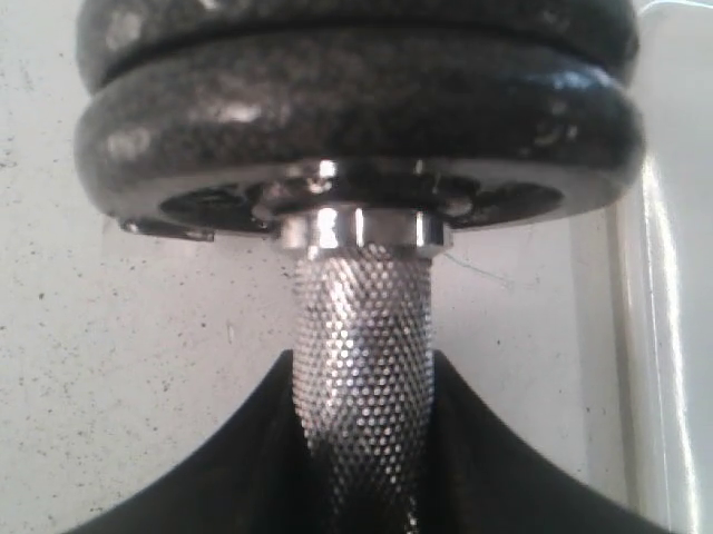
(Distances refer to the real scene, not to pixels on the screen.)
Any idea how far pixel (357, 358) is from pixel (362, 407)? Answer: 0.7 cm.
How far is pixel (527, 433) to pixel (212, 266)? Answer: 10.5 cm.
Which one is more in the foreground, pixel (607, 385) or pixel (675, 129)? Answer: Pixel (607, 385).
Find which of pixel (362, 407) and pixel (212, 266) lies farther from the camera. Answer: Pixel (212, 266).
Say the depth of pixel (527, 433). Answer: 16.5 cm.
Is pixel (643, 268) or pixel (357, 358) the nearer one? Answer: Pixel (357, 358).
